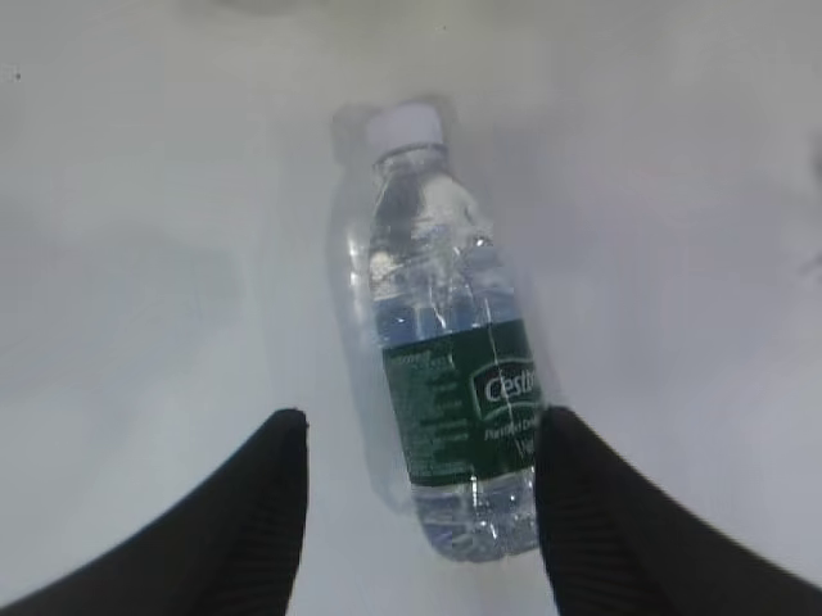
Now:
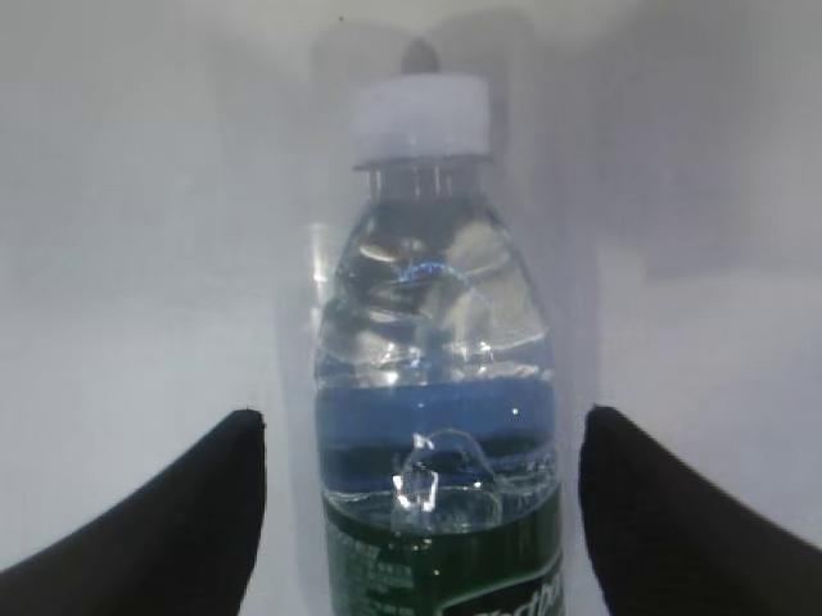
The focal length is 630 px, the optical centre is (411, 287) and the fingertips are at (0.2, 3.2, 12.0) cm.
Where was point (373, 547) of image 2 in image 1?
[425, 352]
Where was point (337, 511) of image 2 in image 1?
[394, 348]
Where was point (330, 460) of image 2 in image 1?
[383, 315]
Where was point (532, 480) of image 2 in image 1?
[504, 297]
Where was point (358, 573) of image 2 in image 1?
[420, 374]
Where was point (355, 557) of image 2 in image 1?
[416, 366]
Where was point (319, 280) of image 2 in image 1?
[353, 254]
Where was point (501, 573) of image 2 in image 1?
[501, 352]
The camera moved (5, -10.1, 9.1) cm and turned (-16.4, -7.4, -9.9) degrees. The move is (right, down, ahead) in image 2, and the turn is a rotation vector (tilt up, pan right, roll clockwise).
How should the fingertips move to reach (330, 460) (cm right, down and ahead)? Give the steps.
Match in image 1: (383, 315)
Lens distortion: small
Without the rotation = (383, 315) rotated by (16.4, 7.4, 9.9) degrees = (477, 134)
Disparity in y = 134 - 460 = -326 px
Pixels from centre = 134 - 287 = -153 px
Depth = (focal length · move down - pixels from centre · move ahead) / disparity = (630 · (-10.1) - (-153) · 9.1) / (-326) = (-6363 - (-1392.3)) / (-326) = -4970.7 / (-326) = 15.2 cm
Right of the camera = (x - centre x) · depth / focal length = (330 - 411) · 15.2 / 630 = -2.0 cm
Down from the camera = (y - centre y) · depth / focal length = (460 - 287) · 15.2 / 630 = 4.2 cm
From the fingertips = (right, down, depth) - fingertips = (-2.0, 4.2, 15.2) - (0.2, 3.2, 12.0) = (-2.2, 1.0, 3.2) cm
If I closed now, would that point be between the fingertips? no
